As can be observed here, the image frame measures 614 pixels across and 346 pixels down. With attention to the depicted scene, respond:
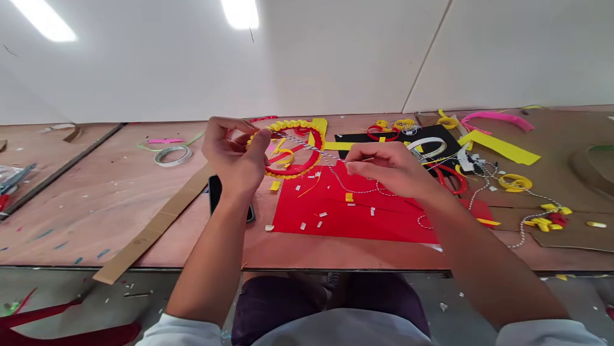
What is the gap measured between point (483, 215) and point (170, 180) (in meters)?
0.68

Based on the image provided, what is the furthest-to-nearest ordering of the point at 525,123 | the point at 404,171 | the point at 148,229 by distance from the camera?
the point at 525,123, the point at 148,229, the point at 404,171

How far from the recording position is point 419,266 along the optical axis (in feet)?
1.05

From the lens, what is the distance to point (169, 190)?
44.9 cm

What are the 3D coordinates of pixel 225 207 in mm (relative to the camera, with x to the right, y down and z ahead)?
(-102, 57, 244)

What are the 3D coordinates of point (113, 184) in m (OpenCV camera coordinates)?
(-0.483, 0.037, 0.477)

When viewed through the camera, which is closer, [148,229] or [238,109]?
[148,229]

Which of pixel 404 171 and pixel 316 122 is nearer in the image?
pixel 404 171

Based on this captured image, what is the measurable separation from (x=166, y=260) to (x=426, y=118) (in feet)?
2.61

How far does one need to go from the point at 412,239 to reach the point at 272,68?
2.022 ft

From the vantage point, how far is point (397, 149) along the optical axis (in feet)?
0.74

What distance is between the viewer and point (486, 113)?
0.59 meters

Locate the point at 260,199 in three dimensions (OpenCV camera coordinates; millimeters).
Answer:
(-99, 76, 419)

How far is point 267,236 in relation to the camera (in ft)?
1.18

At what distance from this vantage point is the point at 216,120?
20.9 centimetres

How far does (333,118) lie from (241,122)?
47.4 centimetres

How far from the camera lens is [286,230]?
36.6 cm

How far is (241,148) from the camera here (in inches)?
10.01

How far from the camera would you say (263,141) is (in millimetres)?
231

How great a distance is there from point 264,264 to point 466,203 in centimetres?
40.9

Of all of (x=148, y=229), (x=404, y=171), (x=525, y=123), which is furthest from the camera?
(x=525, y=123)

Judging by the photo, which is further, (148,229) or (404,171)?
(148,229)

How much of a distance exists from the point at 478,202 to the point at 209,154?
1.635 feet
